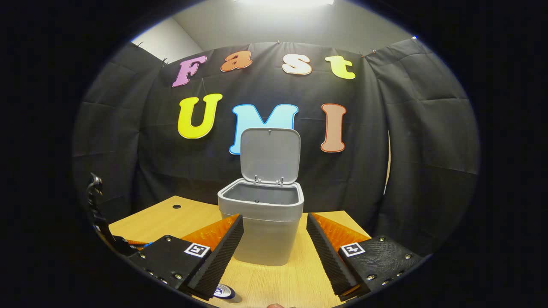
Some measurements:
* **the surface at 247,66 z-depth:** 25.8 in
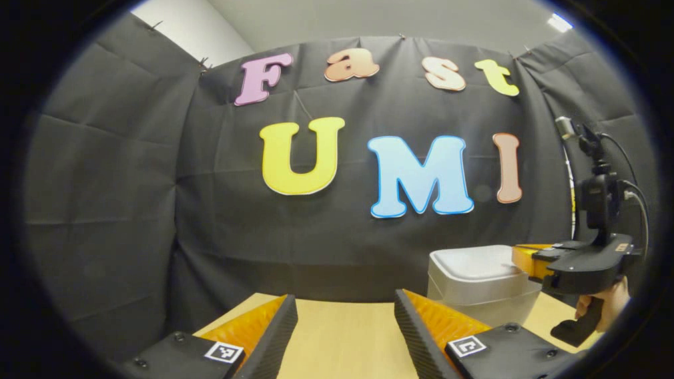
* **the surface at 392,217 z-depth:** 18.3 in
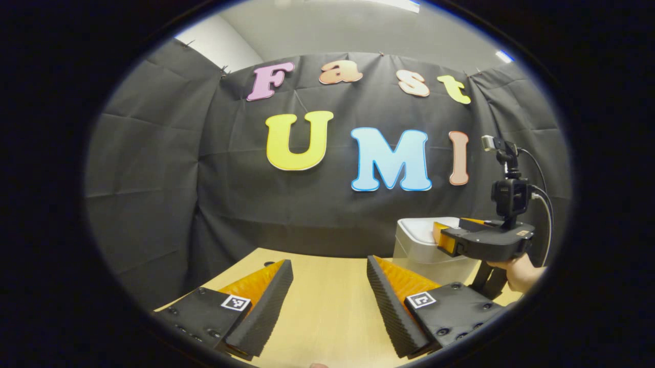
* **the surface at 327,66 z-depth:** 18.2 in
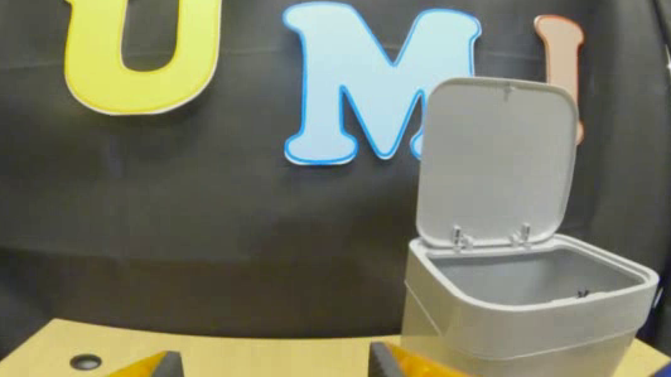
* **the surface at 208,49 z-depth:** 25.0 in
